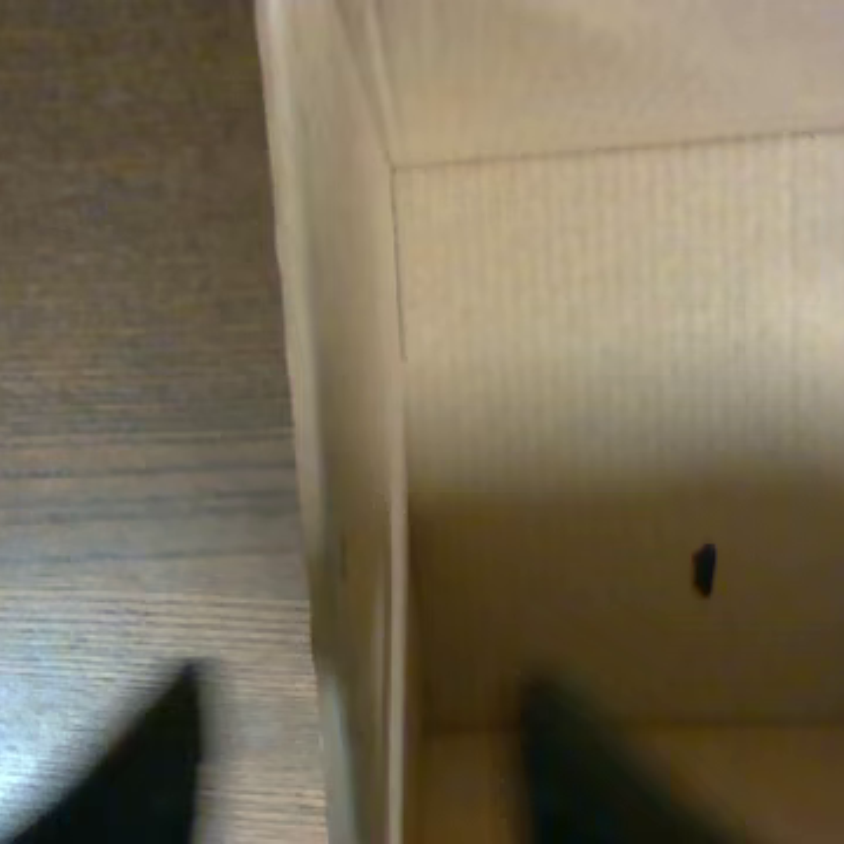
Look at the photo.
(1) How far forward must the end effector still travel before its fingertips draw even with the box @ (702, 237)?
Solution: Roughly 0.097m.
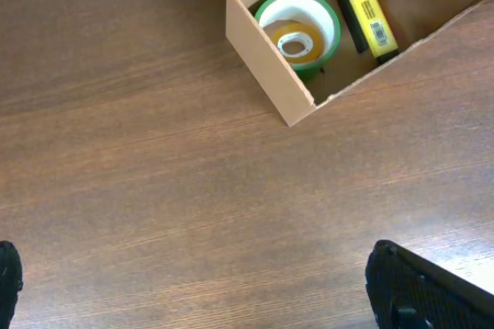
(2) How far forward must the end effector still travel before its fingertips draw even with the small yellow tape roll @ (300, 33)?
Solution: Roughly 0.342m.
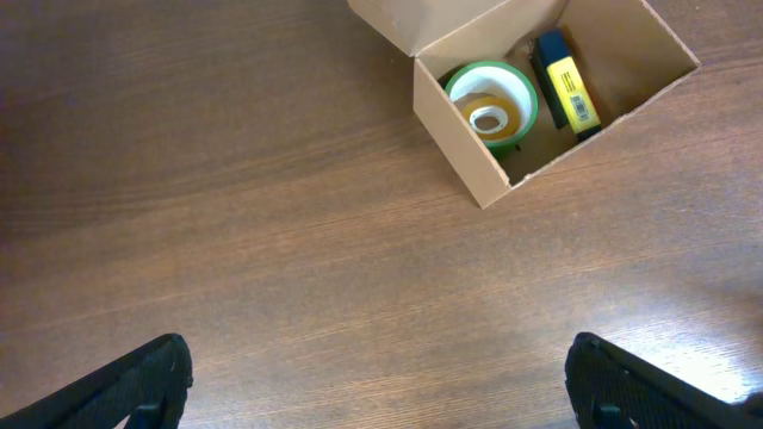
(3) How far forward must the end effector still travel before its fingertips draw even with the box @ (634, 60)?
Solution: Roughly 0.323m.
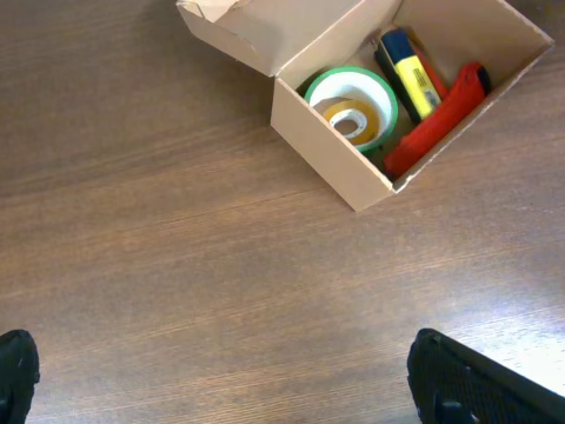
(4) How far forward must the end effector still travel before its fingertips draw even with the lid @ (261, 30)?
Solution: Roughly 0.308m.
